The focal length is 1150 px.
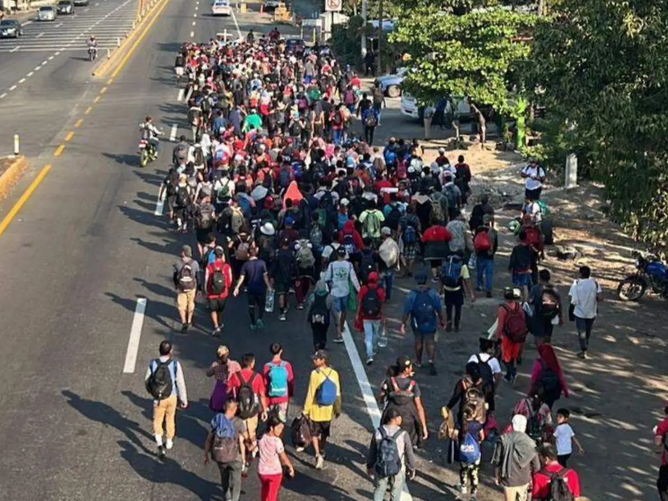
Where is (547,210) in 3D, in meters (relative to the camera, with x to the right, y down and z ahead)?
(4.67, -0.87, 24.91)

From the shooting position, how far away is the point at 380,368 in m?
17.2

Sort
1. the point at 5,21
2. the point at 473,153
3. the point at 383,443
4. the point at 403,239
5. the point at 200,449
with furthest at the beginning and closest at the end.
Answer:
the point at 5,21, the point at 473,153, the point at 403,239, the point at 200,449, the point at 383,443

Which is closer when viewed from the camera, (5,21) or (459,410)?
(459,410)

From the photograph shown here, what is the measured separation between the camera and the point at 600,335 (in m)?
19.0

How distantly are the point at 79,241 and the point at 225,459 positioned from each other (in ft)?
46.4

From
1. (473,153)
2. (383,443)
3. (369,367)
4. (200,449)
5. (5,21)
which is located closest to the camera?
(383,443)

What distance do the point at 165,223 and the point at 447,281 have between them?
33.9 feet

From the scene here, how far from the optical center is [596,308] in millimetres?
19140

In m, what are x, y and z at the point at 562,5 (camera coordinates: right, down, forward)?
(3.95, -4.25, 19.74)

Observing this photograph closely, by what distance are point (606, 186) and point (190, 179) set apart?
9685 millimetres

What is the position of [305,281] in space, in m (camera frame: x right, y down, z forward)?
(-0.49, 0.53, 19.72)

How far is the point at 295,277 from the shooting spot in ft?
64.1

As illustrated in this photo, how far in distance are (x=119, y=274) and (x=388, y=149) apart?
835 cm

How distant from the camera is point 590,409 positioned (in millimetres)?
15702

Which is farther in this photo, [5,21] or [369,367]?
[5,21]

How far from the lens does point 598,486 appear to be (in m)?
13.2

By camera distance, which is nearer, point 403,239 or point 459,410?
point 459,410

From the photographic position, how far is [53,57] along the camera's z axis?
6615 centimetres

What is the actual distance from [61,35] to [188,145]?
168ft

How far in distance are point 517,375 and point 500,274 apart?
20.3 feet

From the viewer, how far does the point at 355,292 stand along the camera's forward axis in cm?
1816

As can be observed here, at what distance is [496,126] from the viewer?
39.6 metres
